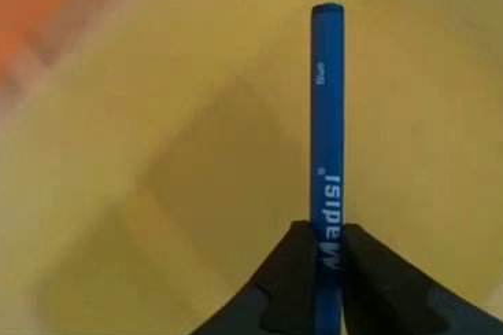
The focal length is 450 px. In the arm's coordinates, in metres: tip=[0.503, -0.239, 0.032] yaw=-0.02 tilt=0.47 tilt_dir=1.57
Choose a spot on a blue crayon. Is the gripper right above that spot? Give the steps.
Blue crayon: at (324, 169)
Going straight down, the gripper lands at: (321, 244)
Gap right in the picture ≈ 0.000 m
Gap up in the picture ≈ 0.017 m
Picture right, in the arm's axes = (cos(yaw), sin(yaw)) = (cos(-0.02), sin(-0.02)) = (1.000, -0.020)
Picture up, in the arm's axes = (-sin(yaw), cos(yaw)) = (0.020, 1.000)
Move = gap right × picture right + gap up × picture up = 0.000 × (1.000, -0.020) + 0.017 × (0.020, 1.000) = (0.000, 0.017) m
New position = tip + move = (0.503, -0.239) + (0.000, 0.017) = (0.503, -0.222) m
Length of the move = √(0.000² + 0.017²) = 0.017 m
Lined up (within 0.02 m)? 0.017 < 0.02, so yes
